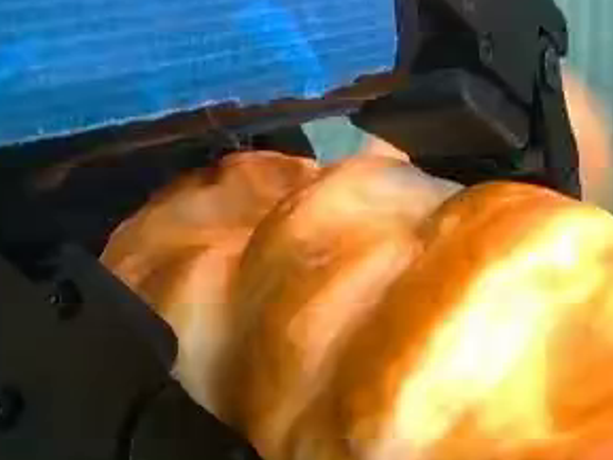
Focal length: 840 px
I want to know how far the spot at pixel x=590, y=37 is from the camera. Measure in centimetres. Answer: around 35.4 cm
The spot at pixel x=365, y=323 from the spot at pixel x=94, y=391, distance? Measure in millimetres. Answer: around 33 mm
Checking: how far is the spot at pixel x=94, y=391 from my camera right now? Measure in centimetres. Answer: around 8.6 cm
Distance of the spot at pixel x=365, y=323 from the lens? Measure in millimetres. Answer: around 102 mm
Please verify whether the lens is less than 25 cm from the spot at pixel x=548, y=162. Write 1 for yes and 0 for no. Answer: 1
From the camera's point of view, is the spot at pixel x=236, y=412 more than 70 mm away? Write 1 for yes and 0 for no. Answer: 1
